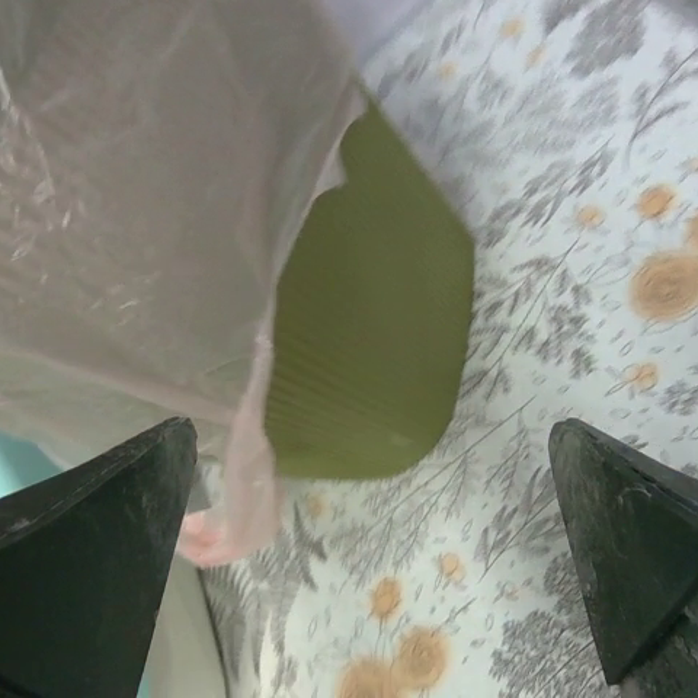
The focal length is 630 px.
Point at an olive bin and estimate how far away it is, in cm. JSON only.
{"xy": [380, 322], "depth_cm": 31.4}
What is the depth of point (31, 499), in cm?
9.6
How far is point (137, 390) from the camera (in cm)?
19.6
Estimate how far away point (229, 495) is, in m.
0.240
